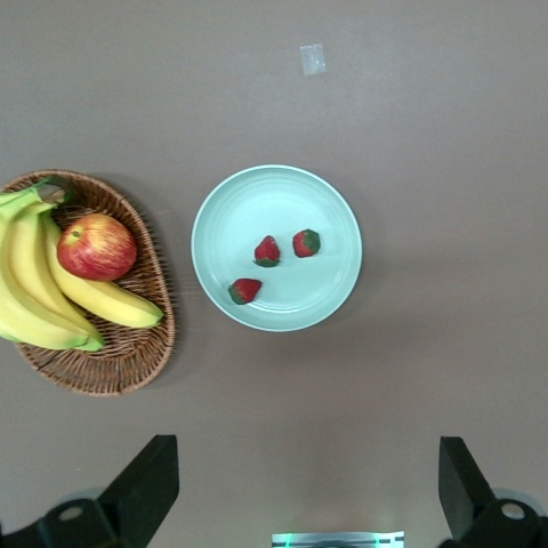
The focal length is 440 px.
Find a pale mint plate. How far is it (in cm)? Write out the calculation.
Location: (264, 200)
Edges: (192, 248), (361, 248)
Apparent size = 361 - 192 = 169 px
Physical size ≈ 19.8 cm
Distance from the camera = focal length · physical size / apparent size = 440 · 19.8 / 169 = 51.6 cm
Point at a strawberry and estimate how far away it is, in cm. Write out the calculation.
Location: (244, 290)
Edges: (228, 291), (257, 291)
Apparent size = 257 - 228 = 29 px
Physical size ≈ 3.4 cm
Distance from the camera = focal length · physical size / apparent size = 440 · 3.4 / 29 = 51.6 cm
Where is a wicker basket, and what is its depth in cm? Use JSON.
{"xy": [135, 354], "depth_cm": 56.3}
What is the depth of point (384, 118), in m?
0.50
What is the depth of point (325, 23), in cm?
47.7
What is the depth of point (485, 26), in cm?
47.6
